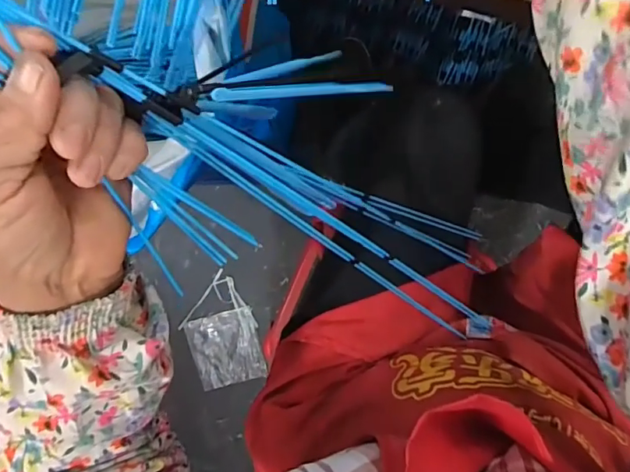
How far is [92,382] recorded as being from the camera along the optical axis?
248 millimetres

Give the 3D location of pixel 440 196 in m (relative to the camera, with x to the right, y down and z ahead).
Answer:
(0.118, -0.037, 0.464)

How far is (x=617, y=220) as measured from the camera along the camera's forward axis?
223 mm

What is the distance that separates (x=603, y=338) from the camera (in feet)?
0.770

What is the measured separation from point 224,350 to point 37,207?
972mm

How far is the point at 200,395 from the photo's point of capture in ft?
3.756

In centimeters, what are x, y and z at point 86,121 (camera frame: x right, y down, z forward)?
(-9.5, -4.8, 20.6)

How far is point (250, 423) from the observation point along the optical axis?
0.501 meters

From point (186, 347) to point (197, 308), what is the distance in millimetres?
97

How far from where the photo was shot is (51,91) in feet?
0.620

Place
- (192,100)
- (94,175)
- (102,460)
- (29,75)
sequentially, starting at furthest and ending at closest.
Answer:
1. (102,460)
2. (192,100)
3. (94,175)
4. (29,75)

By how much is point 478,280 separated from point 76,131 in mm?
478

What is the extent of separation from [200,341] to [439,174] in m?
0.824

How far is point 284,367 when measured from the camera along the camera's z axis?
490 mm

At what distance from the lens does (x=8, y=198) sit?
19.3cm

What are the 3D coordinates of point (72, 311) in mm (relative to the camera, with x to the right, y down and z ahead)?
(-115, 36, 234)

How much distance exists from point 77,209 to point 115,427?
148mm

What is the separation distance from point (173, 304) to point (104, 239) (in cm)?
90.3

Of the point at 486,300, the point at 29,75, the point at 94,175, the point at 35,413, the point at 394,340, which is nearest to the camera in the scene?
the point at 29,75

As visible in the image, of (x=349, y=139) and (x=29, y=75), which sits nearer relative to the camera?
(x=29, y=75)

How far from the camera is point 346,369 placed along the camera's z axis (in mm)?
454

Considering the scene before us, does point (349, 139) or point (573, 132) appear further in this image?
point (349, 139)

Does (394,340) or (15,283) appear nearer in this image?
(15,283)
